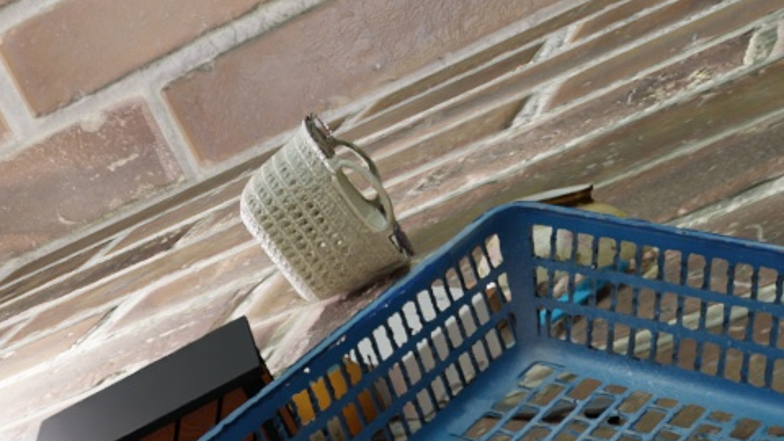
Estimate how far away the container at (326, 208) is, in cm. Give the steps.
Edge pixels: (301, 123), (408, 264)
Real size across the line of sight ≈ 19.7 cm
Size in pixels = √((408 − 301)² + (264 − 123)²) = 177 px
Focal length ≈ 1500 px
Distance = focal length × real size ÷ size in pixels = 1500 × 19.7 ÷ 177 = 166.9 cm
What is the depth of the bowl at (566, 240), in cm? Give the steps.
Edge pixels: (487, 248), (653, 265)
Real size across the line of sight ≈ 13.8 cm
Size in pixels = √((653 − 487)² + (265 − 248)²) = 167 px
Distance = focal length × real size ÷ size in pixels = 1500 × 13.8 ÷ 167 = 124.0 cm
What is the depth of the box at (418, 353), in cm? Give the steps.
Edge pixels: (380, 395), (497, 286)
Real size across the line of sight ≈ 12.6 cm
Size in pixels = √((497 − 380)² + (395 − 286)²) = 160 px
Distance = focal length × real size ÷ size in pixels = 1500 × 12.6 ÷ 160 = 118.1 cm
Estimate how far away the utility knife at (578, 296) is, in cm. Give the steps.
Edge pixels: (535, 269), (631, 269)
Real size across the line of sight ≈ 7.5 cm
Size in pixels = 631 − 535 = 96 px
Distance = focal length × real size ÷ size in pixels = 1500 × 7.5 ÷ 96 = 117.2 cm
